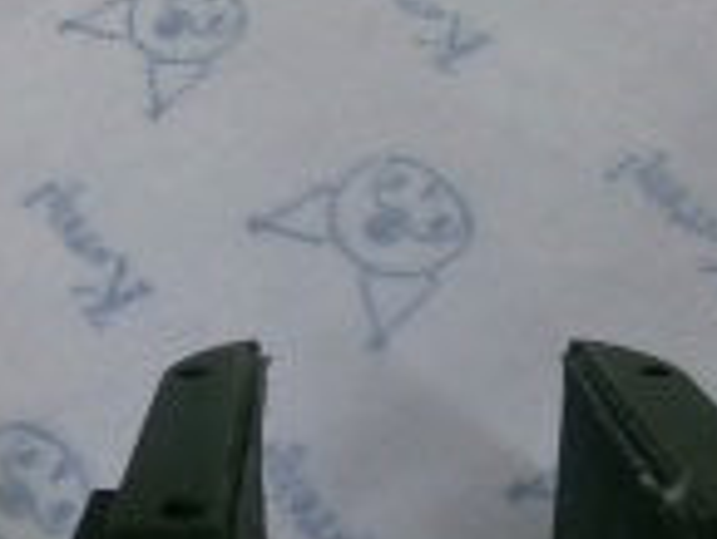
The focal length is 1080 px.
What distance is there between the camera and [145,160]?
0.502ft

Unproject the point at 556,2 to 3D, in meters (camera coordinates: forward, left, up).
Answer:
(0.169, -0.030, 0.040)

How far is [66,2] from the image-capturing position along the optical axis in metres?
0.175

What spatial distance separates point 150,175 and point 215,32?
29 mm

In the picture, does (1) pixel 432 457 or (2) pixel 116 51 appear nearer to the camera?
(1) pixel 432 457

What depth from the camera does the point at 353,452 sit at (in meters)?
0.111

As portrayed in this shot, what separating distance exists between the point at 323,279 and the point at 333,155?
25 mm

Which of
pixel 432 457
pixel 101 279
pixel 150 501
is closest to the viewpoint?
pixel 150 501

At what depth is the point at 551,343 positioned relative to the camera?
116 mm

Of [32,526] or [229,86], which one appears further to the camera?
[229,86]

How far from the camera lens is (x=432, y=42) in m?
0.160

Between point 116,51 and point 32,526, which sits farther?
point 116,51

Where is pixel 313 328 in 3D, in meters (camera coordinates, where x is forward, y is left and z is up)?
(0.125, 0.005, -0.007)

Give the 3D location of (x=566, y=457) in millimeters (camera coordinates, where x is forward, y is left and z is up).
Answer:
(95, -18, -17)

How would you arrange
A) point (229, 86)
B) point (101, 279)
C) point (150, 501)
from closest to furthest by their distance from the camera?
1. point (150, 501)
2. point (101, 279)
3. point (229, 86)

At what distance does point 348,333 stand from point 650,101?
59 millimetres

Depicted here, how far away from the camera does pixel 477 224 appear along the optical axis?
0.141 meters

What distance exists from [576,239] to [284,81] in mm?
52

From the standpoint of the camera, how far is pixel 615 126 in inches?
5.82

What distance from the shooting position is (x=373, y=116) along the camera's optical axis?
15.3cm

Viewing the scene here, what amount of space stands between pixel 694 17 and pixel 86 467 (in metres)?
0.109

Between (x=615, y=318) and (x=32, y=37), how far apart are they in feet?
0.347

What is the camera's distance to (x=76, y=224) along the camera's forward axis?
0.147m
